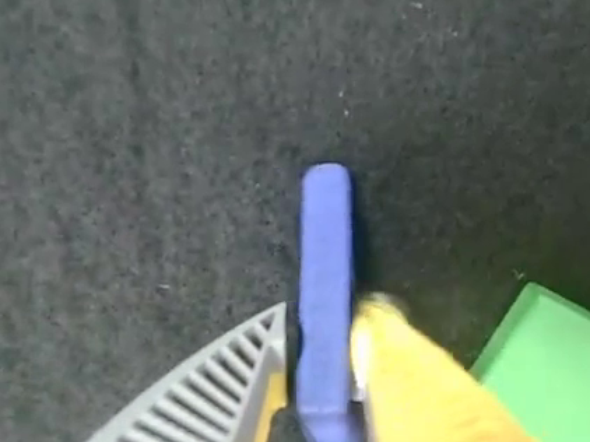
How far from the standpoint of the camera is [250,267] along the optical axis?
0.432ft

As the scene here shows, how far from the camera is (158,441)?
3.57 inches

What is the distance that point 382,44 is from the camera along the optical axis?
0.116 metres

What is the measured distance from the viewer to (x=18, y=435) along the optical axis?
14.5cm

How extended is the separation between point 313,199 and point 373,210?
0.013 metres

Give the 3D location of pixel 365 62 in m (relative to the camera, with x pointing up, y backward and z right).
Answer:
(0.029, -0.117, 0.013)

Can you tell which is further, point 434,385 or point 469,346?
point 469,346

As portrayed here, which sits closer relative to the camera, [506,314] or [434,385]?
[434,385]

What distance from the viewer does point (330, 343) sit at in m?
0.117

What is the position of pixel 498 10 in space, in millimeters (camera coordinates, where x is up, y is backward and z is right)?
(38, -113, 36)

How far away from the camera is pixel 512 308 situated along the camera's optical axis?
0.428 feet

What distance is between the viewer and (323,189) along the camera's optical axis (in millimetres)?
123

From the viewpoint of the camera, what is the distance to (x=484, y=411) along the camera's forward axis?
9.6cm

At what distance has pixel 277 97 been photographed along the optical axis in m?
0.121

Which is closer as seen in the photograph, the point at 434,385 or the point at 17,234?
the point at 434,385

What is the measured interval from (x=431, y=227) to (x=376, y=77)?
32 millimetres

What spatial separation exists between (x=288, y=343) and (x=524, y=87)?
0.213 ft

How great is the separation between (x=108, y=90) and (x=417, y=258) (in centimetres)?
6.9

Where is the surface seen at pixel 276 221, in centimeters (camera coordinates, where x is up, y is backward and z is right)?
(0.0, -12.8, -0.4)

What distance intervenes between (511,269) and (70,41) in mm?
96

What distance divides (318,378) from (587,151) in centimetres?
6.7
